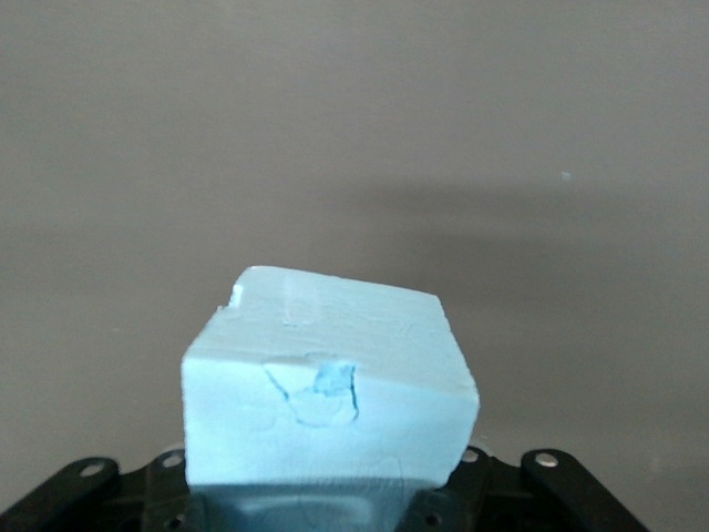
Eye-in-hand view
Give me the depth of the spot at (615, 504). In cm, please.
9.5 centimetres

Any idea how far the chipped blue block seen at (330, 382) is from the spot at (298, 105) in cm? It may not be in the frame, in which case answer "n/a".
38.6 centimetres

